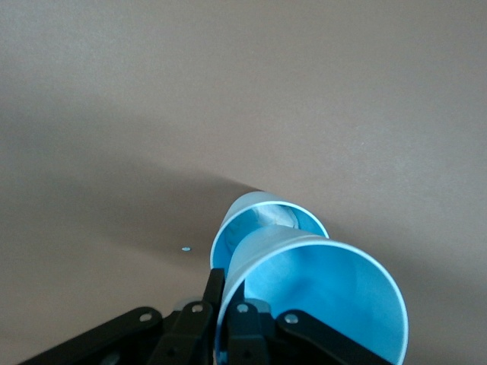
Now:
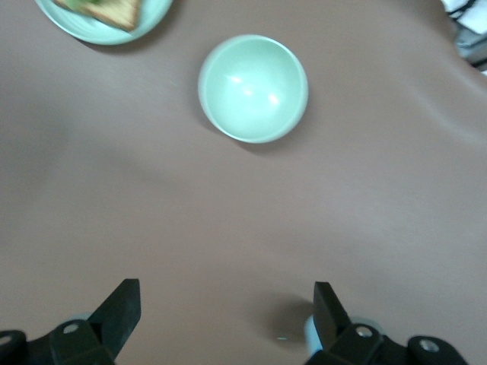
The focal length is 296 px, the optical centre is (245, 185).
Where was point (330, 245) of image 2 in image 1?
[250, 67]
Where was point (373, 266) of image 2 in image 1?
[333, 102]
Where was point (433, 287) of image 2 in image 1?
[442, 133]
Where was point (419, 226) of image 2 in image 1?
[413, 18]
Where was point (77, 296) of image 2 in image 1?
out of view
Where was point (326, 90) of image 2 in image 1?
out of view
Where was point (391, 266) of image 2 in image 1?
[366, 100]
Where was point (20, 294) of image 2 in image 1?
out of view
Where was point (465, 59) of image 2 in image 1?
out of view
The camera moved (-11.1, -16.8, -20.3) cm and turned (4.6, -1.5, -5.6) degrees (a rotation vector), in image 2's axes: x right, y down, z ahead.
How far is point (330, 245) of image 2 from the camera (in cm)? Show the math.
Match in image 1: (250, 67)
Lens distortion: small
With the camera's turn undone = (250, 67) rotated by (-4.6, 1.5, 5.6) degrees = (268, 95)
Disparity in y = 95 - 245 = -150 px
Pixels from centre = 95 - 185 = -90 px
Depth = (focal length * move down - pixels from centre * move ahead) / disparity = (296 * (-16.8) - (-90) * (-20.3)) / (-150) = (-4972.8 - 1827) / (-150) = -6799.8 / (-150) = 45.3 cm
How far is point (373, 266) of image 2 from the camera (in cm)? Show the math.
Match in image 1: (333, 102)
Lens distortion: small
With the camera's turn undone = (333, 102) rotated by (-4.6, 1.5, 5.6) degrees = (346, 136)
Disparity in y = 136 - 266 = -130 px
Pixels from centre = 136 - 185 = -49 px
Depth = (focal length * move down - pixels from centre * move ahead) / disparity = (296 * (-16.8) - (-49) * (-20.3)) / (-130) = (-4972.8 - 994.7) / (-130) = -5967.5 / (-130) = 45.9 cm
